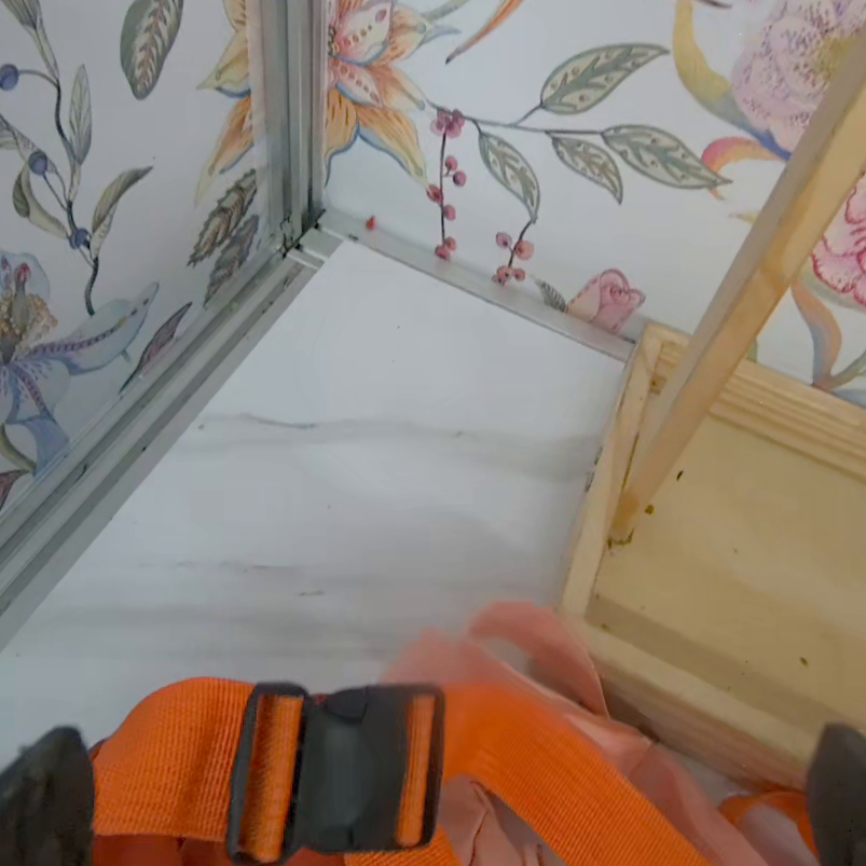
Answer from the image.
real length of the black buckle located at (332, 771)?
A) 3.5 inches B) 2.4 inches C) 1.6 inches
B)
